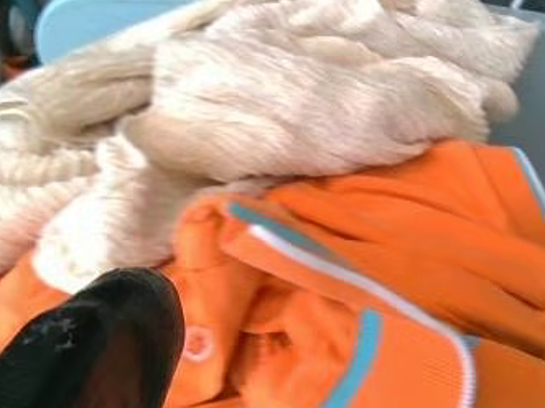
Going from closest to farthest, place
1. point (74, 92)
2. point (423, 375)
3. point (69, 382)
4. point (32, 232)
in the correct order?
point (69, 382) < point (423, 375) < point (32, 232) < point (74, 92)

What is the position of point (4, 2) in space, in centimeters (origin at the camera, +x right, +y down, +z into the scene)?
(-48.6, -36.6, 133.5)

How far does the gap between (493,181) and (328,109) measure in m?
0.087

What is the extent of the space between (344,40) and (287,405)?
183 mm

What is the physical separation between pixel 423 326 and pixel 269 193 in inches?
3.52

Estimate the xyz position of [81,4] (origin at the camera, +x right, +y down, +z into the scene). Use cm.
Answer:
(-10.7, -11.2, 40.8)

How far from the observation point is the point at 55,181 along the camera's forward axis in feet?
0.901

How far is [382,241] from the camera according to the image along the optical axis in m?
0.264

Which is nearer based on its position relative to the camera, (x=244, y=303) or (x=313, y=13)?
(x=244, y=303)

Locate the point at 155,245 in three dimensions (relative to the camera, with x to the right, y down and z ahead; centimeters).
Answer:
(-3.9, 1.5, 23.8)

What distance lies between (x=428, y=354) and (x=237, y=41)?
6.10 inches

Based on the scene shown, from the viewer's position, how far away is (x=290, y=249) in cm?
21.4

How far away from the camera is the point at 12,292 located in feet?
0.840

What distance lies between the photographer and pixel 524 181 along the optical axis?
0.300 meters

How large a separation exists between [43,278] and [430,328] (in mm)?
137

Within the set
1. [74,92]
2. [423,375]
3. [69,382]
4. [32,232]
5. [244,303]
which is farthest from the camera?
[74,92]

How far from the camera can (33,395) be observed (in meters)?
0.066

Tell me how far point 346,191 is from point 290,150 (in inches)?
1.26

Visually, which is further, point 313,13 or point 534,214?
point 313,13

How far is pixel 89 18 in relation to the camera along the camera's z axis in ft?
1.356

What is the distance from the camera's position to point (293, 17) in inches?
13.29

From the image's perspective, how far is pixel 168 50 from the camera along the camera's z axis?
284 mm

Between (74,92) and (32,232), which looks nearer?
(32,232)
